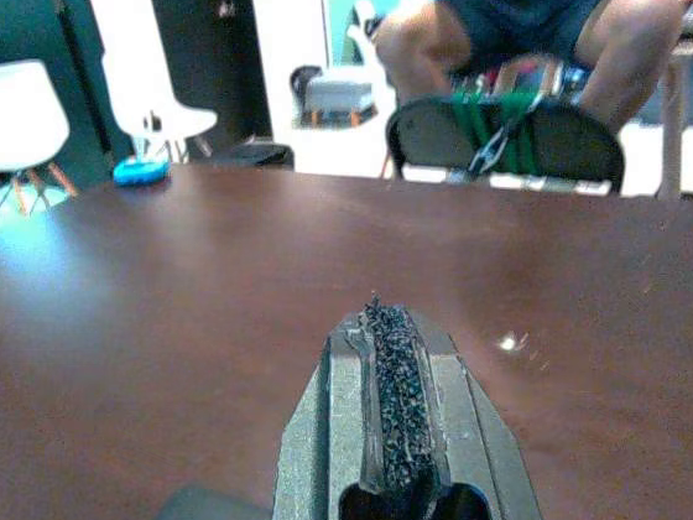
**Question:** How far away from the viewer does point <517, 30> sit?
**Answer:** 43.7 in

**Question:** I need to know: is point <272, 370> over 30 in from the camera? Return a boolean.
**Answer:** false

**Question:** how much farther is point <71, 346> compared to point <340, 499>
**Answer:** 11.4 in

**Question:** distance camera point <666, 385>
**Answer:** 10.8 in

